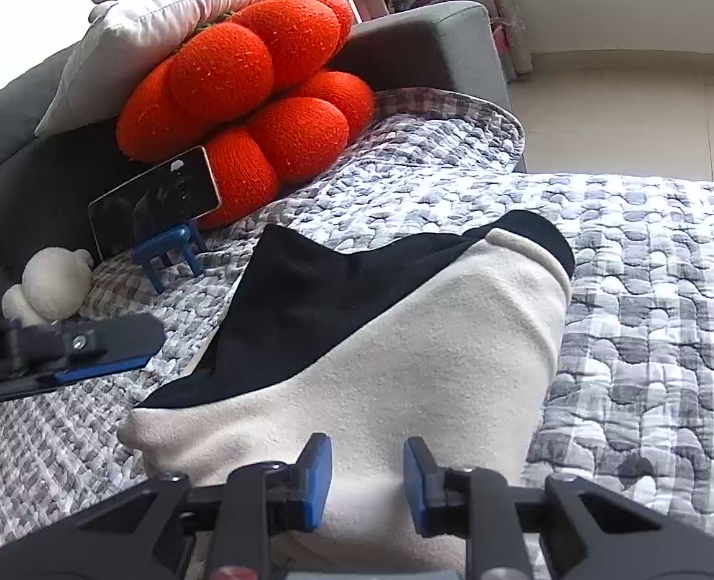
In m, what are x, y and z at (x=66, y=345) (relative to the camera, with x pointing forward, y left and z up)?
(0.155, 0.114, -0.019)

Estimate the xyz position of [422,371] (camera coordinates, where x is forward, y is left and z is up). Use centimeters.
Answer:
(18.8, -2.7, -3.4)

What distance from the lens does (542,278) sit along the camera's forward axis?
0.20 meters

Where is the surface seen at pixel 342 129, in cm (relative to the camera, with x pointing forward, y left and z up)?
(55.3, 1.8, 20.0)

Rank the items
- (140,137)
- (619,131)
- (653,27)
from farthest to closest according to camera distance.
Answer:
1. (653,27)
2. (619,131)
3. (140,137)

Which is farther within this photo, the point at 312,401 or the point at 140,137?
the point at 140,137

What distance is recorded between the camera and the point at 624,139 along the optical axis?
3.928 feet

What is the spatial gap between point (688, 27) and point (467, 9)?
153.9 cm

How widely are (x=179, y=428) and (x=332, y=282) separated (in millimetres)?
118

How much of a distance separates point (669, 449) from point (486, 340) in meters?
0.10

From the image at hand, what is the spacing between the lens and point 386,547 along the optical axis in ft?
0.43

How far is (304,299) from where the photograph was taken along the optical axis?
254mm

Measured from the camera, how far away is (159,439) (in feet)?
0.57

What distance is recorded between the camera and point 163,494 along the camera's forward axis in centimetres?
7.6

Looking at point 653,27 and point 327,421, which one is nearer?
point 327,421

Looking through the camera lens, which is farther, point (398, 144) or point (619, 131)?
point (619, 131)

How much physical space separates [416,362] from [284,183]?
411 millimetres

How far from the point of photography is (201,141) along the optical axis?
564 mm

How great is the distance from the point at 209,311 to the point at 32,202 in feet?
1.72

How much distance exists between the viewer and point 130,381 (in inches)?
15.58

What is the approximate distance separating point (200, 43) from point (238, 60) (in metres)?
0.06

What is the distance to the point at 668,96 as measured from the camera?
1.31 metres

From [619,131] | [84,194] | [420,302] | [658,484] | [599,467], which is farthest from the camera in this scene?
[619,131]
